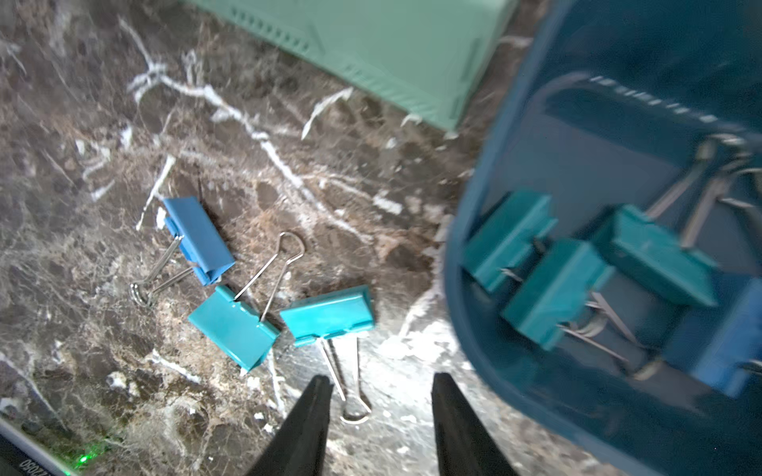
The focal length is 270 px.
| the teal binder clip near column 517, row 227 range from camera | 13 centimetres |
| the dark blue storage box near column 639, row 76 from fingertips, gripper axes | 13 centimetres to the right; 10 centimetres up; 9 centimetres forward |
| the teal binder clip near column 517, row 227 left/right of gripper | right |
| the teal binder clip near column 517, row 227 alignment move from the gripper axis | 7 centimetres to the right; 3 centimetres up |
